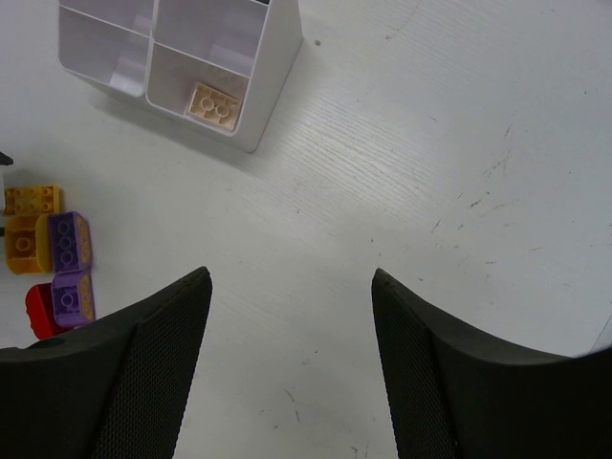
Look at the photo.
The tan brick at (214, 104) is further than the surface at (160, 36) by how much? Close to 6.2 centimeters.
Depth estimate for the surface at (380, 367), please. Somewhere near 38.3 centimeters.
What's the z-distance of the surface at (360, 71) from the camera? Its depth is about 39.2 centimeters.
